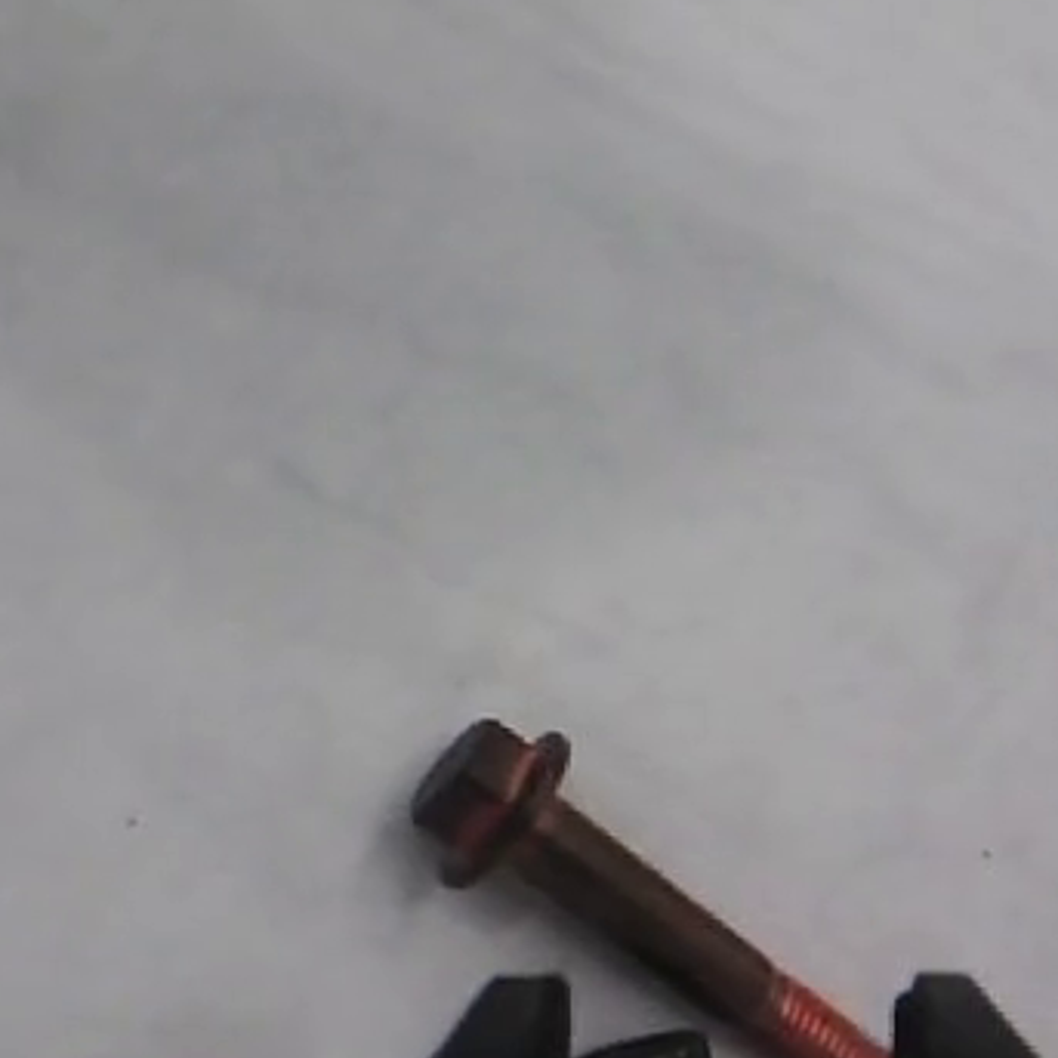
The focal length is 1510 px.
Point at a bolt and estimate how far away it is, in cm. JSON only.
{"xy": [491, 806], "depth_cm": 16.5}
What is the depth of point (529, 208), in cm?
19.5
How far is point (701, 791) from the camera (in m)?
0.189
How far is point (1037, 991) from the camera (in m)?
0.202
